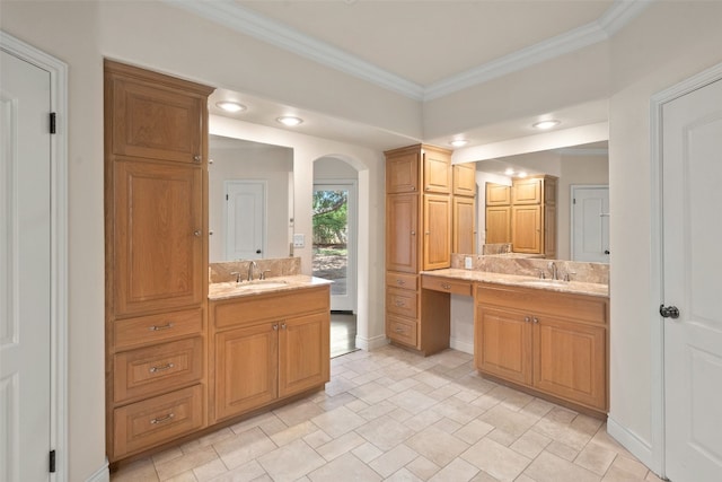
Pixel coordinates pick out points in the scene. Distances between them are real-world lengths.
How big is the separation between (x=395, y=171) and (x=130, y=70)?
2617 millimetres

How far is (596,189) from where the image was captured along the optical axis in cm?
287

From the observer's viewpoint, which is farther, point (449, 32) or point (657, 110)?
point (449, 32)

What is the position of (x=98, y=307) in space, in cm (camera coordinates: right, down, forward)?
(-136, 35, 181)

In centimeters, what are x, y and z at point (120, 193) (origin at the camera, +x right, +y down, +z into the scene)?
(-133, -26, 192)

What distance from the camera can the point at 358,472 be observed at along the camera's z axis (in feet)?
6.43

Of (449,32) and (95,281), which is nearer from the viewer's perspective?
(95,281)

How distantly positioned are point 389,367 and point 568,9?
10.3 feet

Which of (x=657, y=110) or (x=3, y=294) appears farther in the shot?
(x=657, y=110)

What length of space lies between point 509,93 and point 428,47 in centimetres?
79

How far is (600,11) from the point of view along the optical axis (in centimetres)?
220

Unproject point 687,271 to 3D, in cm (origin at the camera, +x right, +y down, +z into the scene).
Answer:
(165, 15, 176)

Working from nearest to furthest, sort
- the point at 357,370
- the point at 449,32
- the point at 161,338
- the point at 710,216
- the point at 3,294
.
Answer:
1. the point at 3,294
2. the point at 710,216
3. the point at 161,338
4. the point at 449,32
5. the point at 357,370

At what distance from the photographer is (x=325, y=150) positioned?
3.52 meters

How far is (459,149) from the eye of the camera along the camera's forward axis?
154 inches

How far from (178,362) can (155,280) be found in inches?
20.9

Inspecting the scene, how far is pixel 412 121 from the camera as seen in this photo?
11.5 feet

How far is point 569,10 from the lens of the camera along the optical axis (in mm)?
2203

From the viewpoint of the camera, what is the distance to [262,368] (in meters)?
2.51

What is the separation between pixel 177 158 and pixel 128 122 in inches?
11.9

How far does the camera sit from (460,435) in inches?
91.1

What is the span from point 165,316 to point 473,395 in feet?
7.85

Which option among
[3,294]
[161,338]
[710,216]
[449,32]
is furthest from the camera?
[449,32]
